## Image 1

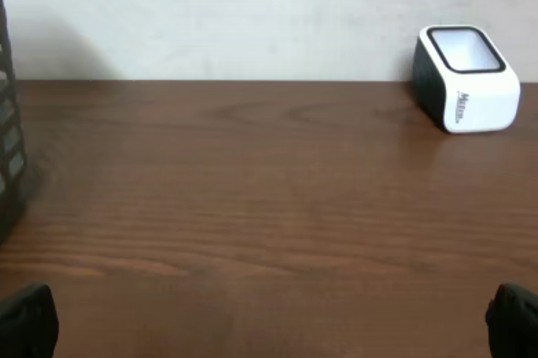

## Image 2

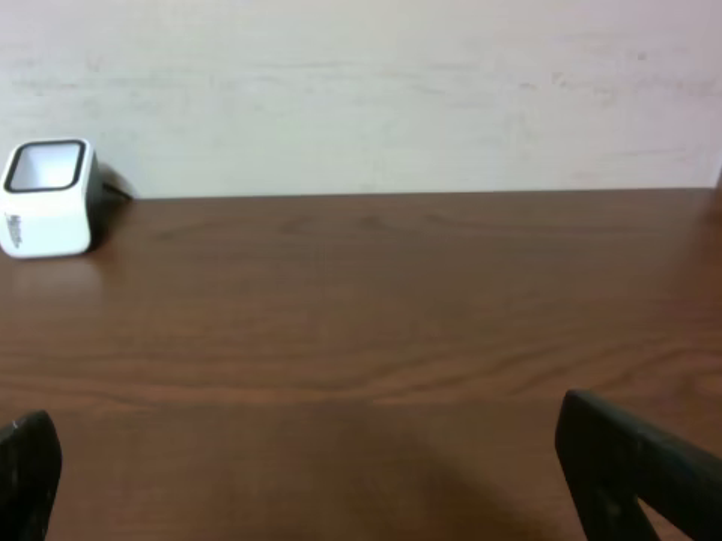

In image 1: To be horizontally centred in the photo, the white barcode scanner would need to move left.
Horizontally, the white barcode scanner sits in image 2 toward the left.
